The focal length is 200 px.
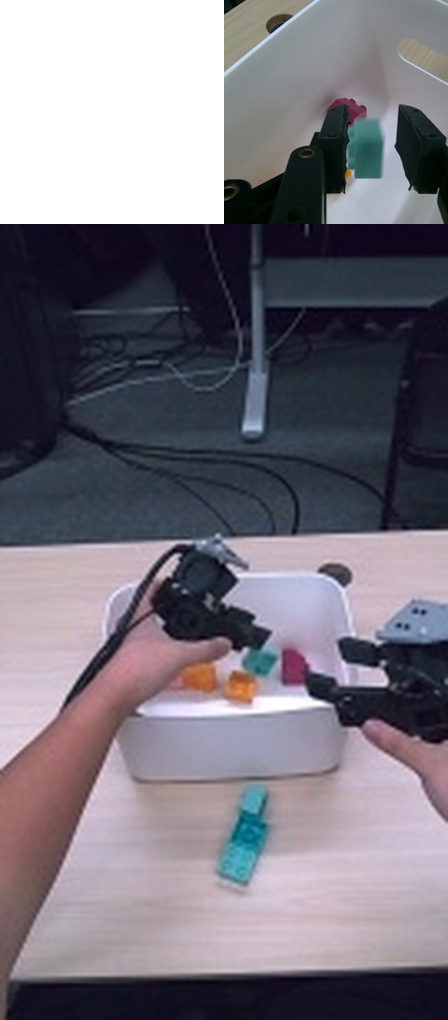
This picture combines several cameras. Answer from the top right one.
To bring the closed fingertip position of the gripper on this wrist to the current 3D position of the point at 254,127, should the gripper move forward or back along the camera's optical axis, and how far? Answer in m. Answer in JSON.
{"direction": "forward", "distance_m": 0.036}

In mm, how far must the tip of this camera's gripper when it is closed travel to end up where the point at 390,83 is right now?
123

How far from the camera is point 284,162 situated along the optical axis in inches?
8.70

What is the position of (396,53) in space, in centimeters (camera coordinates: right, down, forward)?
(5.6, -5.4, 18.3)

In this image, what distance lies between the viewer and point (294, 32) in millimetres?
127

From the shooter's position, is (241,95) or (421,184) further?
(241,95)

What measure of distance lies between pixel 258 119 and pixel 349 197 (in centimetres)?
12.7

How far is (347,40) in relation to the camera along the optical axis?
0.582ft

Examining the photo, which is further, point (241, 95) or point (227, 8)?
point (227, 8)

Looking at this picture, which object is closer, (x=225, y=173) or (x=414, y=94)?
(x=225, y=173)

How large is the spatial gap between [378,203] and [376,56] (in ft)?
0.498

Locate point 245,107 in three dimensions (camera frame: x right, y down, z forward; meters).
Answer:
(-0.055, -0.003, 0.130)

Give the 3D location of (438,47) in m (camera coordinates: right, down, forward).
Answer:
(0.080, -0.051, 0.151)

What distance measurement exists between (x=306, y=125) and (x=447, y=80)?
20.7 centimetres

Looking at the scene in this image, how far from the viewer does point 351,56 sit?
0.197 m

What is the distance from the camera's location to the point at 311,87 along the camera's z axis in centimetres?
18.3

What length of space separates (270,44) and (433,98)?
6.22 inches

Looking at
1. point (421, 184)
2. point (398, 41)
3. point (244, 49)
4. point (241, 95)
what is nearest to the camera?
point (421, 184)

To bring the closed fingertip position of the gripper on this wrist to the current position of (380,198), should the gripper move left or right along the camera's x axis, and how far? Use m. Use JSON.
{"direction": "right", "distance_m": 0.027}

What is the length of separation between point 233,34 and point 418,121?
1.076ft

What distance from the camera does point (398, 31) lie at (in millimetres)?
162

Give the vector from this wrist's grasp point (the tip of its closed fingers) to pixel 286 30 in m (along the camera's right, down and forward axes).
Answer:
(-0.049, -0.056, 0.010)

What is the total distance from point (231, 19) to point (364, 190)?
32.2 cm

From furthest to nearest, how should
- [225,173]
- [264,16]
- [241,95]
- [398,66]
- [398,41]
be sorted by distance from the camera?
1. [264,16]
2. [398,66]
3. [398,41]
4. [225,173]
5. [241,95]

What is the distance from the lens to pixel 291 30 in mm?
125

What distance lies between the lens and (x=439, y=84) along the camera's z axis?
178 mm

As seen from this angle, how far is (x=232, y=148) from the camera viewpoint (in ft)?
0.457
